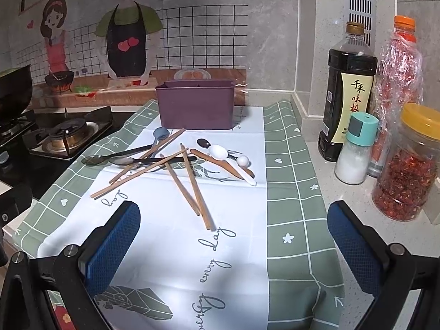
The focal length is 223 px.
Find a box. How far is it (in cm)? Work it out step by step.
Pixel: (195, 105)
Opposite edges: (158, 104), (234, 104)
Size in the image = 234 − 158 = 76 px
Actual size ≈ 18.3 cm
Distance from the camera = focal length × actual size ÷ size in the image = 223 × 18.3 ÷ 76 = 53.7 cm
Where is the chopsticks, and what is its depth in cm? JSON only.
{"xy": [196, 187], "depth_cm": 33.1}
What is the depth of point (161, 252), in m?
0.228
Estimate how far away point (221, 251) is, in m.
0.238
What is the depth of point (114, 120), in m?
0.580
